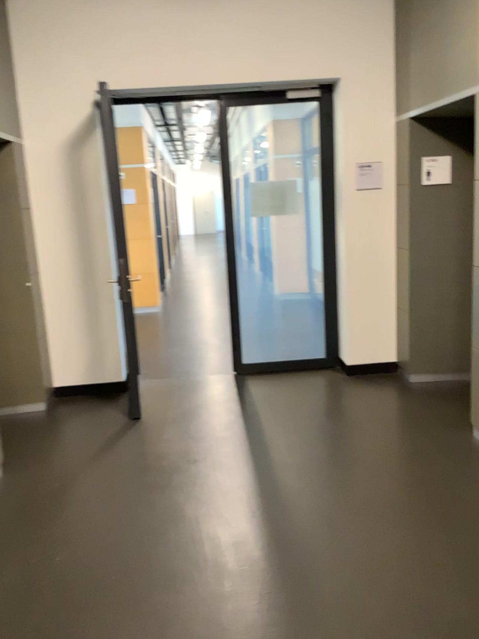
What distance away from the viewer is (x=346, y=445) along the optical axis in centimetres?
385

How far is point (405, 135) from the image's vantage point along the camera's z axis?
15.2ft

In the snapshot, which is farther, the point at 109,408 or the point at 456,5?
the point at 109,408

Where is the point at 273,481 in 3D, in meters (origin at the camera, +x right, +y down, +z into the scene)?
(0.19, 0.91, 3.41)

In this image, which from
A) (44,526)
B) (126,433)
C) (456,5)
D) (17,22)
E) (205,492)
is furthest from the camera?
(17,22)

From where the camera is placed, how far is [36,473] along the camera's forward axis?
3.65m

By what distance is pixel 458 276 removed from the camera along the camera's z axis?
4.76 metres

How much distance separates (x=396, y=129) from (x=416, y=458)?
258 centimetres

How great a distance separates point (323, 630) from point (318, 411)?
7.42 feet

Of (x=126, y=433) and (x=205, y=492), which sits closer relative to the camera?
(x=205, y=492)

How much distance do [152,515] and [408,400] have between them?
2.30m

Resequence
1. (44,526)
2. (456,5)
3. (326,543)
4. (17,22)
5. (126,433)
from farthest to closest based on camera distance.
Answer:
(17,22), (126,433), (456,5), (44,526), (326,543)

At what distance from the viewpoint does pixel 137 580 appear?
260cm

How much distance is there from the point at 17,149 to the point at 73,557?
2983 millimetres

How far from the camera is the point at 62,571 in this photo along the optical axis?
268 cm

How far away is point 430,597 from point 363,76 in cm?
401

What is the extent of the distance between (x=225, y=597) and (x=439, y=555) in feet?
3.13

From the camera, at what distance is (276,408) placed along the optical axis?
4.54 m

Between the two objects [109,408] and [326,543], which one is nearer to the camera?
[326,543]

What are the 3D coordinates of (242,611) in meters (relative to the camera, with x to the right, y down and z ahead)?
(0.01, 1.14, 2.38)

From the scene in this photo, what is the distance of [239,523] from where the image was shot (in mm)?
2996

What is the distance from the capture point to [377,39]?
4872 mm

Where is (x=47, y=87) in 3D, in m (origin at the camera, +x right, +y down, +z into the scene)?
(-1.58, -1.91, 4.90)
